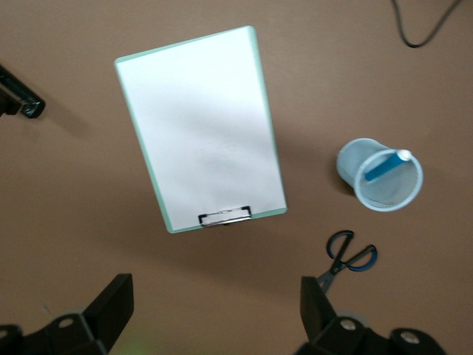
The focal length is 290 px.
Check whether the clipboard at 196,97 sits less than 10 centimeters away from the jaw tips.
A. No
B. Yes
A
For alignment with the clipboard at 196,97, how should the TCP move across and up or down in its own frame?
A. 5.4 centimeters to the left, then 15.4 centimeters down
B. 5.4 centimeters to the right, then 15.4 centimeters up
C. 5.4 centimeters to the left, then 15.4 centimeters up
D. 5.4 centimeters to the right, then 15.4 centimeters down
C
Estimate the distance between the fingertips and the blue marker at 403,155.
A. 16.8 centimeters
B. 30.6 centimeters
B
